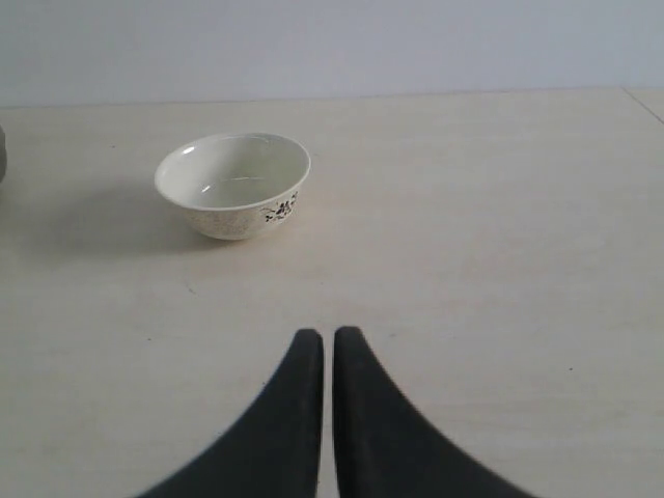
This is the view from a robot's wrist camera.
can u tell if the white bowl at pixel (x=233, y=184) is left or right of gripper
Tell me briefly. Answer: For the white bowl, it's left.
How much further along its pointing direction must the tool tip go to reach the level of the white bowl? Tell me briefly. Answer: About 14.0 in.
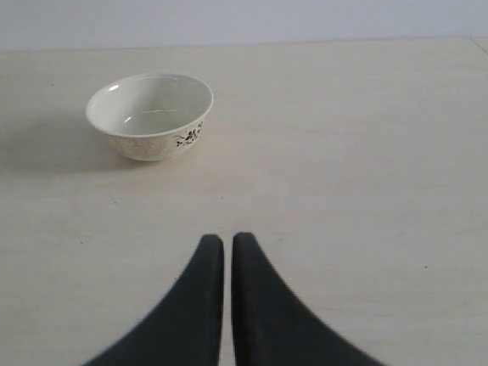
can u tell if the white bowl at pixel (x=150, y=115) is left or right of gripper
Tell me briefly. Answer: For the white bowl, it's left.
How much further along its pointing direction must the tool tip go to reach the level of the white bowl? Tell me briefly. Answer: About 14.0 in.
